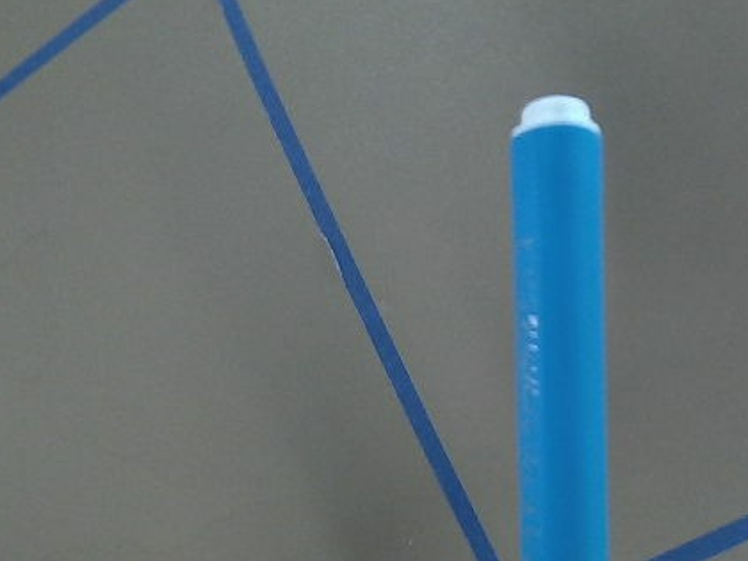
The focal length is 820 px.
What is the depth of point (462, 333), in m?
0.40
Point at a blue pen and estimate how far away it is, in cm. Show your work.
Location: (558, 152)
Edge pixels: (521, 458), (606, 457)
Span in pixels = sqrt((606 - 521)^2 + (458 - 457)^2) = 85 px
True span ≈ 1.4 cm
Depth = focal length * true span / span in pixels = 820 * 1.4 / 85 = 13.5 cm
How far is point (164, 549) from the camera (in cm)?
44.3
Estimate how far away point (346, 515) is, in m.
0.41
